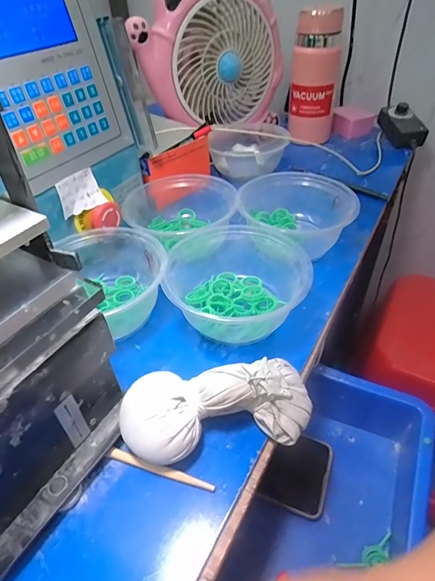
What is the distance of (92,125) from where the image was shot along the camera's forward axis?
387 mm

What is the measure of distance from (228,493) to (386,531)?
0.200 meters

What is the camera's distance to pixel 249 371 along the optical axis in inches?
10.87

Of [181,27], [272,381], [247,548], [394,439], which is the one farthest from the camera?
[181,27]

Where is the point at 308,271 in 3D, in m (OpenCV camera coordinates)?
(0.082, -0.017, 0.335)

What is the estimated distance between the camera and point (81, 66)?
36.3 cm

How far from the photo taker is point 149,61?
0.543 metres

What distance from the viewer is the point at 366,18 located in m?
0.679

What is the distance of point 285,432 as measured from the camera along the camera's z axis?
27.3 cm

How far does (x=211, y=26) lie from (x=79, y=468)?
1.948ft

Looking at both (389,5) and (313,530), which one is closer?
(313,530)

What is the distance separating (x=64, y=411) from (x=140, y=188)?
12.13 inches

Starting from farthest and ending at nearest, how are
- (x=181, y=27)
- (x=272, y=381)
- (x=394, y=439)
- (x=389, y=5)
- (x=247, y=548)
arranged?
(x=389, y=5) > (x=181, y=27) > (x=394, y=439) > (x=247, y=548) > (x=272, y=381)

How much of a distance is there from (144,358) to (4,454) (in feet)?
0.489

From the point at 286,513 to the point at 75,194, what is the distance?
383 mm

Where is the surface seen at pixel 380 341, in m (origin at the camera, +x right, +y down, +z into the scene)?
(0.313, 0.097, 0.714)

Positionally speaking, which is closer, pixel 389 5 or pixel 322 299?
pixel 322 299

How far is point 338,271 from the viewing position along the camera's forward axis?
16.55 inches

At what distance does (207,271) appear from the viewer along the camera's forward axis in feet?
1.336

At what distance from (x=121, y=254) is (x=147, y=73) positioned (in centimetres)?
31.7

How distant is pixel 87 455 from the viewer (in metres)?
0.265

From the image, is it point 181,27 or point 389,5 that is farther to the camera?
point 389,5

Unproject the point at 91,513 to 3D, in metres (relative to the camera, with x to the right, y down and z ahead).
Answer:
(-0.085, 0.150, 0.251)
